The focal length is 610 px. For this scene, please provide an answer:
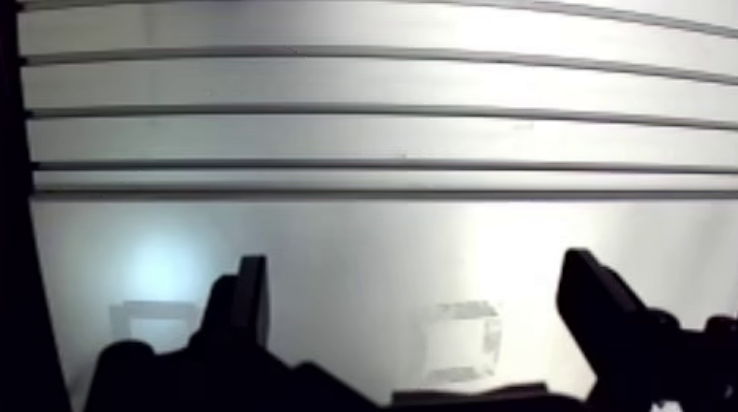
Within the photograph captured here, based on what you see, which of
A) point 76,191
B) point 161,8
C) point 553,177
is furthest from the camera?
point 553,177

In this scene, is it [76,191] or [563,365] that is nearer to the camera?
[76,191]

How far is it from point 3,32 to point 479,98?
0.432 m

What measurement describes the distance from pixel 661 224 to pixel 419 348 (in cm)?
28.8

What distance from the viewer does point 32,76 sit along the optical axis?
0.473 meters

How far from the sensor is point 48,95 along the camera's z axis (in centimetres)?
48.2

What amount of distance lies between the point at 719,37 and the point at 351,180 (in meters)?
0.413

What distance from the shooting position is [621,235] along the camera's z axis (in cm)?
59.0

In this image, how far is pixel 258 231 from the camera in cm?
54.2

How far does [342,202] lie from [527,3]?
24.7 centimetres

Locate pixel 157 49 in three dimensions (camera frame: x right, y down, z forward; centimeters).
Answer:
(-18.0, -13.5, 48.6)

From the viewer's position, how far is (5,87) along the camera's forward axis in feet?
1.529

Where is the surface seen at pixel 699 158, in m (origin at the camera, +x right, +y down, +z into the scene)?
(0.357, -0.049, 0.583)

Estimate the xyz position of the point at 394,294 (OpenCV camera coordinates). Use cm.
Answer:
(2.5, 8.5, 58.4)

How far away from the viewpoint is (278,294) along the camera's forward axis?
57.0cm

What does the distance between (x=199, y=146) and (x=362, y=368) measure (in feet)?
0.916

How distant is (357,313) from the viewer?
58.6 cm

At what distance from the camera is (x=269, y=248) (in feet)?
1.802

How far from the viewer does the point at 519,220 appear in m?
0.570

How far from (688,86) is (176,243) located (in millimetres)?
529

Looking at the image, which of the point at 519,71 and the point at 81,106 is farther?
the point at 519,71

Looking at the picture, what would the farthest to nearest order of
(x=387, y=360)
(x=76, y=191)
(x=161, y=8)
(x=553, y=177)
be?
(x=387, y=360)
(x=553, y=177)
(x=76, y=191)
(x=161, y=8)
